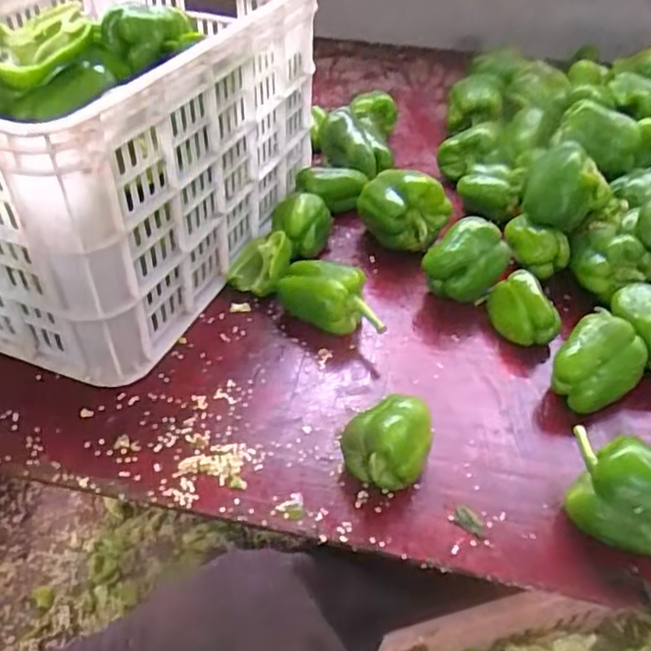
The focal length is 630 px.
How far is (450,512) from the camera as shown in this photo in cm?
55.4

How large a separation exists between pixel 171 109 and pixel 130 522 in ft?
2.025

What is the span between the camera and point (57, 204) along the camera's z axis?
50.3 cm

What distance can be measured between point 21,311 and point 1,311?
0.040m

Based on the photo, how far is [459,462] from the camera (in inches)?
23.20

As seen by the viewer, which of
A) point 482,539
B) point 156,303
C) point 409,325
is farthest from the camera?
point 409,325

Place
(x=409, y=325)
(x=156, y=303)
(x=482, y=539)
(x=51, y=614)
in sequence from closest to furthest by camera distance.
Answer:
(x=482, y=539)
(x=156, y=303)
(x=409, y=325)
(x=51, y=614)

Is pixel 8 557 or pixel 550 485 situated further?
pixel 8 557

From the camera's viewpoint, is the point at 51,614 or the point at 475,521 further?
the point at 51,614

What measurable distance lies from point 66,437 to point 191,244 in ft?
0.776

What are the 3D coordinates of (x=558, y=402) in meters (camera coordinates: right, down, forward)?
(0.249, 0.082, 0.668)

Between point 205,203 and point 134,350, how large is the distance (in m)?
0.176

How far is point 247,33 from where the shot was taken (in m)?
0.644

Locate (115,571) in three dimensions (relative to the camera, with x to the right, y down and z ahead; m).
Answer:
(-0.290, 0.341, 0.865)

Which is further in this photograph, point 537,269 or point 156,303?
point 537,269

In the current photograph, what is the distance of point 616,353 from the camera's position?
622mm

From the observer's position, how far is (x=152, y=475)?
577 mm

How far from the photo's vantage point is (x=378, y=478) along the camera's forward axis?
0.552 meters

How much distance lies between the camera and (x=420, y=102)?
1.204 metres

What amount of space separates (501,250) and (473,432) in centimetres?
23.8

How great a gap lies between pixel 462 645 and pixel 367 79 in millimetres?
1028

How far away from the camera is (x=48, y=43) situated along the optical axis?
595 millimetres

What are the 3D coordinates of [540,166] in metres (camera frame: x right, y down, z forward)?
(0.259, -0.191, 0.752)
